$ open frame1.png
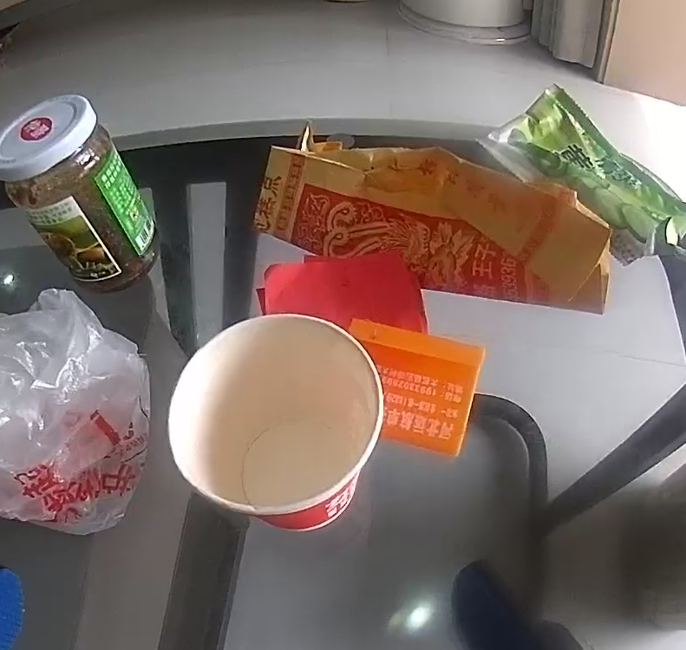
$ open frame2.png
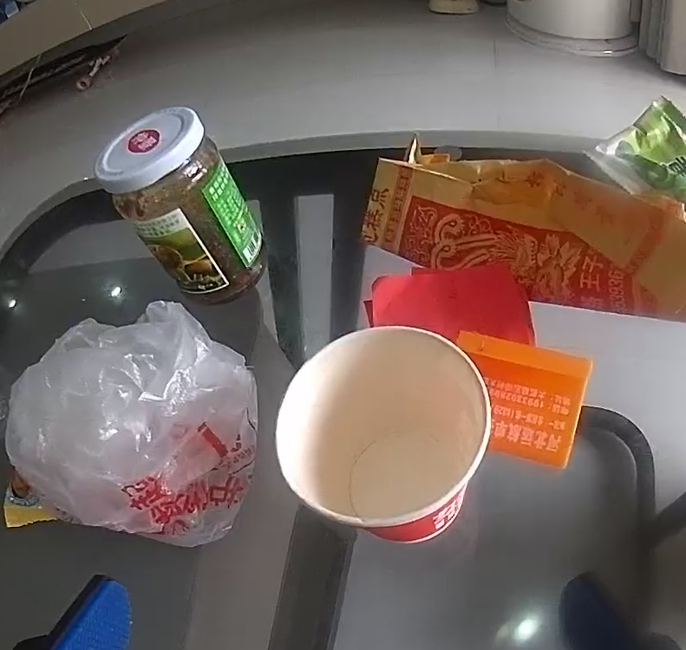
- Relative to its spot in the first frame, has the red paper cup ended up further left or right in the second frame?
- right
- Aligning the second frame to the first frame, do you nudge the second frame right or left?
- left
